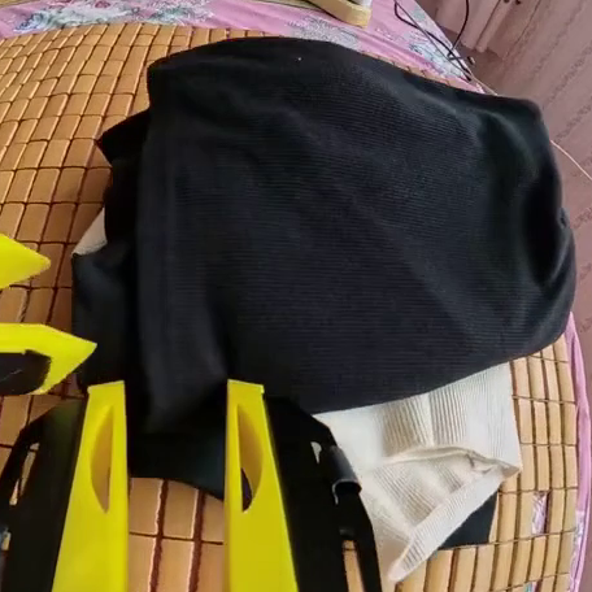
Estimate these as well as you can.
distance from camera to the spot at 436,578: 22.1 centimeters
distance from camera to the spot at 168,588: 16.6 centimeters
camera-to-spot at 199,587 distance: 17.2 centimeters
the spot at 174,538 camera range: 18.1 centimeters
distance between the spot at 199,587 and the spot at 168,588: 2.0 centimeters
